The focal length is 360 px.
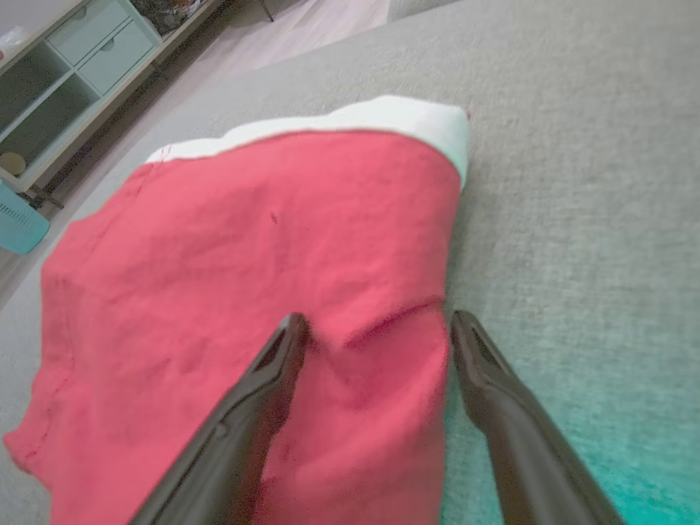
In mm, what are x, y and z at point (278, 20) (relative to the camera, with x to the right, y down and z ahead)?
(-341, -1171, 1746)

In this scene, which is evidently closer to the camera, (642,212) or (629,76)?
(642,212)

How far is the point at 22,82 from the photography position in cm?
160.7

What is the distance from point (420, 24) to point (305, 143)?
0.208m

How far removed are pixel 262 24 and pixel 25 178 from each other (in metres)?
1.309

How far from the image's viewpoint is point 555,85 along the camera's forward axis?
6.09 inches

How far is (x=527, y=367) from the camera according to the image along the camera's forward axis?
0.100m

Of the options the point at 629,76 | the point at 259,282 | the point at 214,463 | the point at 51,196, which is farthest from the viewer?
the point at 51,196

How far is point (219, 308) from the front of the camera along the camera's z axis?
113 millimetres

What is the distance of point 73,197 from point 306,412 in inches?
79.28

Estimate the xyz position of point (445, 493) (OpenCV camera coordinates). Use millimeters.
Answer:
(26, 62, 95)

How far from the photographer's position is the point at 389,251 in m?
0.097

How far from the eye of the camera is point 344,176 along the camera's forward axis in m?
0.109

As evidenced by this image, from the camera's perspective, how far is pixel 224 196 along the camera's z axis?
12.0 cm

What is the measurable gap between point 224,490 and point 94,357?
0.080 meters

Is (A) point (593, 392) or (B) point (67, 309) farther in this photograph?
(B) point (67, 309)

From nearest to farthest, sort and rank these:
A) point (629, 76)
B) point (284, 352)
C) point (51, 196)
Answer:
point (284, 352), point (629, 76), point (51, 196)

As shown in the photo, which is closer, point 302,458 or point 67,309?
point 302,458

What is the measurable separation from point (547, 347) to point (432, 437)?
0.143 feet

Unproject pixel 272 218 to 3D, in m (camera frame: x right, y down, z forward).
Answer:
(-0.024, -0.014, 0.115)

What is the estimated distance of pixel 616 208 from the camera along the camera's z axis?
111mm

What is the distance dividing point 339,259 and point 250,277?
0.101ft

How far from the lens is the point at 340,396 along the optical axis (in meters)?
0.093
